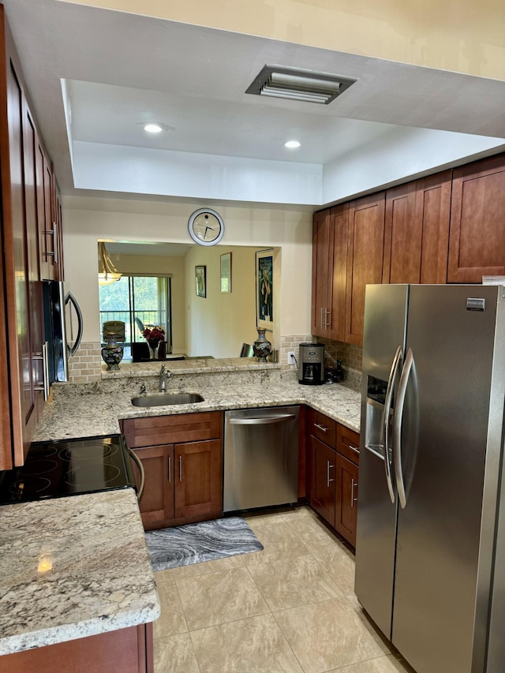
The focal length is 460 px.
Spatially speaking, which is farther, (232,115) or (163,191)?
(163,191)

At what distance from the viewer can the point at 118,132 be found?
2.83 meters

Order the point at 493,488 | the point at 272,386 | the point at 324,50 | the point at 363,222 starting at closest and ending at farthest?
the point at 324,50
the point at 493,488
the point at 363,222
the point at 272,386

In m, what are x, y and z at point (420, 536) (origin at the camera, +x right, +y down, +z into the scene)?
(0.70, 0.83, 1.91)

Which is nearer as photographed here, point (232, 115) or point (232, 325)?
point (232, 115)

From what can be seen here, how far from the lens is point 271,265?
174 inches

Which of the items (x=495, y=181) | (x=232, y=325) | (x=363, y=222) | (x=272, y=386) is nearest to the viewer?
(x=495, y=181)

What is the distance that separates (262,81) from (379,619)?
238 cm

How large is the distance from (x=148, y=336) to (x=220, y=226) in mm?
1850

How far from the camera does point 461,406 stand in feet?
5.51

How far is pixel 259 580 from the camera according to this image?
2.70 m

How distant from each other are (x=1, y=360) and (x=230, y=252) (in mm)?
4900

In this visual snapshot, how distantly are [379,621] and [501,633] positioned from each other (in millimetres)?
666

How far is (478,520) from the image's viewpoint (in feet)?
5.32

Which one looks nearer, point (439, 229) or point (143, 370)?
point (439, 229)

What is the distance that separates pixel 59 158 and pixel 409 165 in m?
1.86

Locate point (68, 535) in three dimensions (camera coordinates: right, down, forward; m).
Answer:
(-0.61, 0.66, 1.53)

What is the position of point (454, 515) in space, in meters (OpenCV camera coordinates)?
(0.76, 0.67, 1.73)

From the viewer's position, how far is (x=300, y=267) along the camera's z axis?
3.95 metres

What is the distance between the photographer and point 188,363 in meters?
3.85

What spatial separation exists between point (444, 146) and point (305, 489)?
2.51 meters

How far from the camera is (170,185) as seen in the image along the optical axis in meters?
3.24

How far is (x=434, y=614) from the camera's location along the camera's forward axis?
1.84 meters
